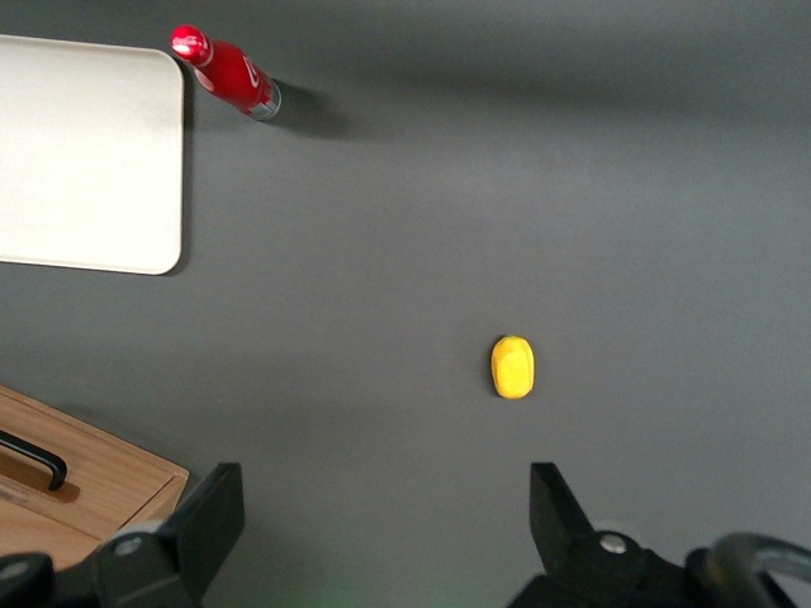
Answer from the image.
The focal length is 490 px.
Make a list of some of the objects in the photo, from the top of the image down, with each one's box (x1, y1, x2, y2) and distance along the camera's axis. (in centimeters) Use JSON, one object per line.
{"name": "red bottle", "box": [171, 25, 281, 120], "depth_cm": 44.3}
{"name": "white tray", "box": [0, 35, 184, 275], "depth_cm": 58.9}
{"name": "yellow object", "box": [492, 336, 535, 399], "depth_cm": 59.0}
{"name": "wooden drawer box", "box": [0, 386, 188, 569], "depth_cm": 56.7}

